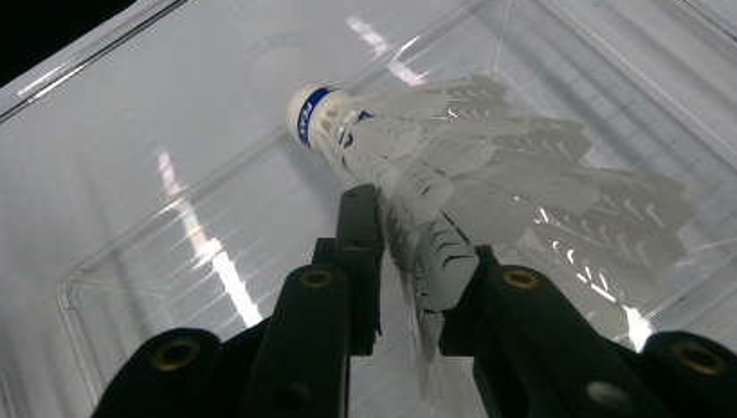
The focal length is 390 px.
1. Tell me the distance from the camera to point (682, 222). In meters, please.
About 0.135 meters.
2. Tell me the distance from the camera to point (638, 296). In meters, please.
About 0.119 meters.
3. Tell me the distance from the camera to point (370, 26). In meters, please.
About 0.189 meters.
4. Tell me the distance from the camera to point (2, 81). In meters, please.
About 0.219 meters.
5. Tell me the distance from the camera to point (211, 368). In meters, please.
About 0.055 meters.
6. Tell me the distance from the camera to point (330, 193). In meters, please.
About 0.165 meters.
7. Give me the direct distance from point (2, 81) to point (682, 222). In meters, please.
My estimate is 0.336 meters.
8. Estimate the distance that separates point (638, 296) and point (211, 368). In meters, please.
~0.123 meters
